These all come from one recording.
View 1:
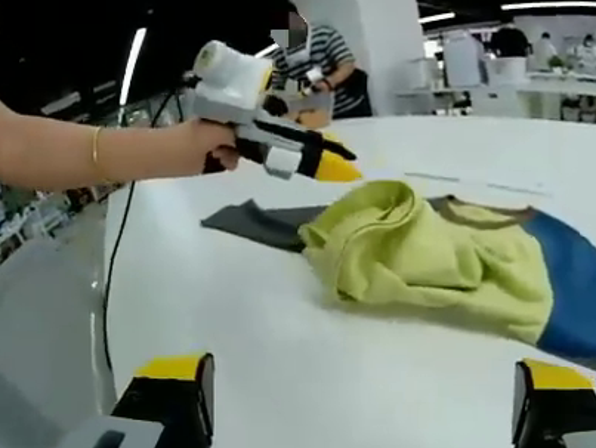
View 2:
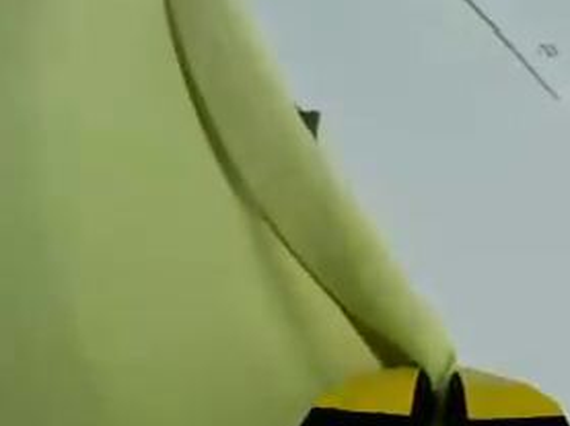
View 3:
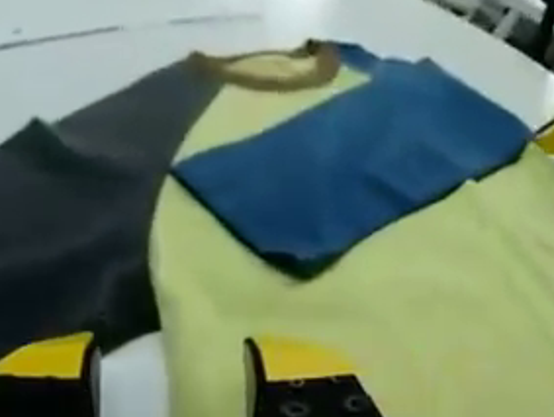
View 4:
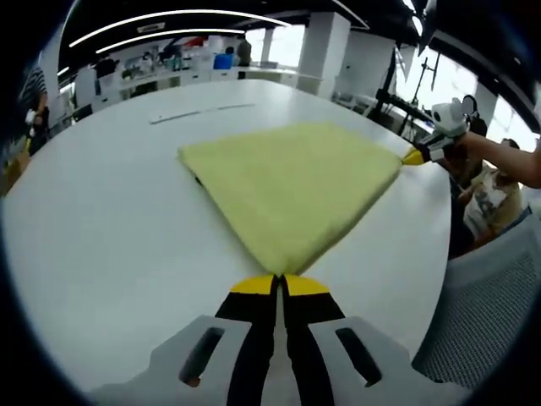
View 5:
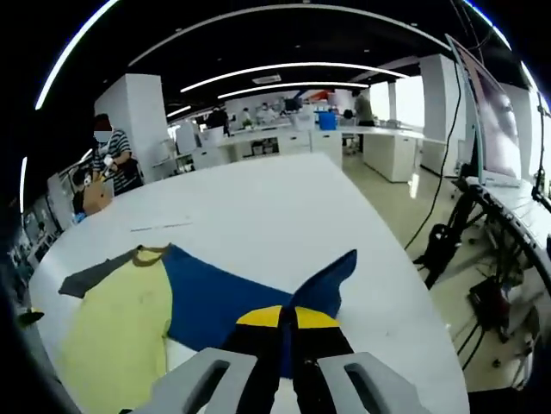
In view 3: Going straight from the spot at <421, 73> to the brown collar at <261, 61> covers 16 centimetres.
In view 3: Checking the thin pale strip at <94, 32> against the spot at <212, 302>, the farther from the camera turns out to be the thin pale strip at <94, 32>.
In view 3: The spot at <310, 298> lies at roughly 17 centimetres from the camera.
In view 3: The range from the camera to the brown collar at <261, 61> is 31 centimetres.
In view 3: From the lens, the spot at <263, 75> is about 30 centimetres away.
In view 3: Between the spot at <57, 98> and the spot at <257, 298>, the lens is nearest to the spot at <257, 298>.
